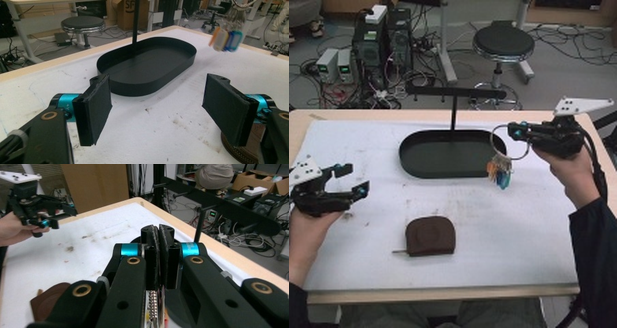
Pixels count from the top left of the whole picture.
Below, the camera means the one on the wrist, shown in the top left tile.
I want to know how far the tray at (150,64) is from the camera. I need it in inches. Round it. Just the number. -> 15
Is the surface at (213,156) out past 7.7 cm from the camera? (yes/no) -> yes
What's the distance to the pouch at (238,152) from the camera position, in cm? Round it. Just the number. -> 19
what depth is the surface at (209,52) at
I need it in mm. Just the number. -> 481
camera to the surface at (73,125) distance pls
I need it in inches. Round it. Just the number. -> 8
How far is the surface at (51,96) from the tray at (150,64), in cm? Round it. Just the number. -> 23
